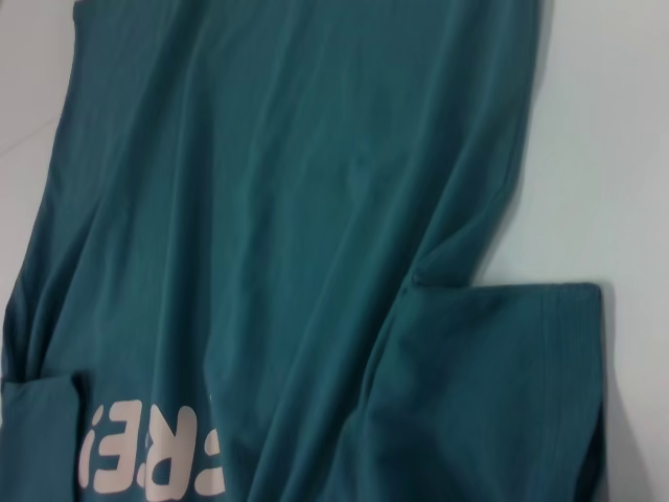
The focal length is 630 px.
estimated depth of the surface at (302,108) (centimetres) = 37.0
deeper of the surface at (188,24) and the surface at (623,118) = surface at (188,24)
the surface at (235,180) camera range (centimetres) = 39.4
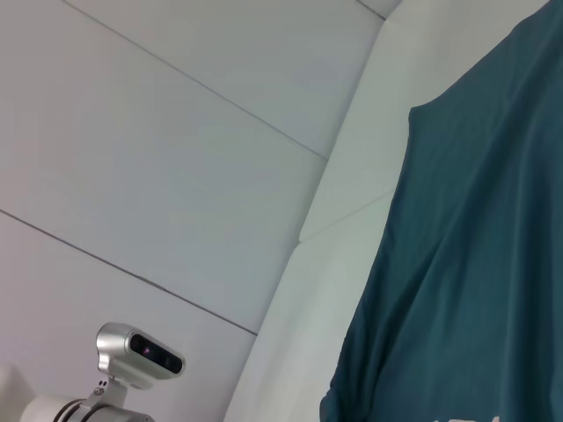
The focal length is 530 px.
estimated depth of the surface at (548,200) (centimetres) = 41.4
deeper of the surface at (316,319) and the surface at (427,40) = surface at (427,40)
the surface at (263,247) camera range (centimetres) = 101.8
